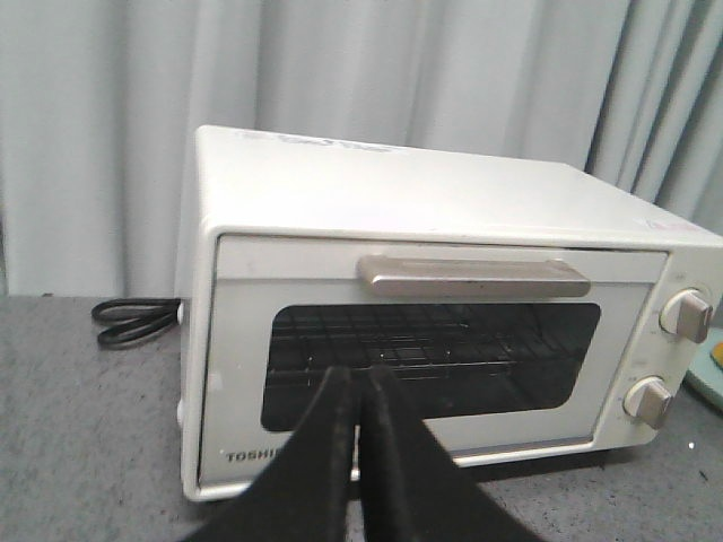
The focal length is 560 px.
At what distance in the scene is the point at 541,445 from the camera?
410 millimetres

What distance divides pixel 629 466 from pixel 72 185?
0.55 m

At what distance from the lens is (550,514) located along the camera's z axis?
1.317 feet

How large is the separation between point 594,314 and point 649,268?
4.5 cm

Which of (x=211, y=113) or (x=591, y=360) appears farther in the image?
(x=211, y=113)

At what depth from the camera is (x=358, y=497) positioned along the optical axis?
97 mm

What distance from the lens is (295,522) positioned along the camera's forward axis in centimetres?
6.3

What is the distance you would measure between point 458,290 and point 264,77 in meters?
0.35

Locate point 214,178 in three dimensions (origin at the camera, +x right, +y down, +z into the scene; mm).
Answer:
(-87, -41, 328)

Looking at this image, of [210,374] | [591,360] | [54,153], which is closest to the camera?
[210,374]

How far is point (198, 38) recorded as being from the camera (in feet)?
1.61

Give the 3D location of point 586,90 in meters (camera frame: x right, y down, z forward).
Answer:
(0.250, -0.176, 0.624)

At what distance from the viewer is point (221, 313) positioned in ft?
0.96

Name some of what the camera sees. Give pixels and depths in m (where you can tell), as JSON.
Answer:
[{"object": "silver door handle", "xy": [475, 278], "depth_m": 0.302}, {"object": "black power cord", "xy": [130, 323]}]

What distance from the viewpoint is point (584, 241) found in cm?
33.9

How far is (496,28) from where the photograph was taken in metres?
0.56

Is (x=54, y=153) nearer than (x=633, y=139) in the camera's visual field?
Yes

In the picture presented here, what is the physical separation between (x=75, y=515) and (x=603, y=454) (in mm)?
397
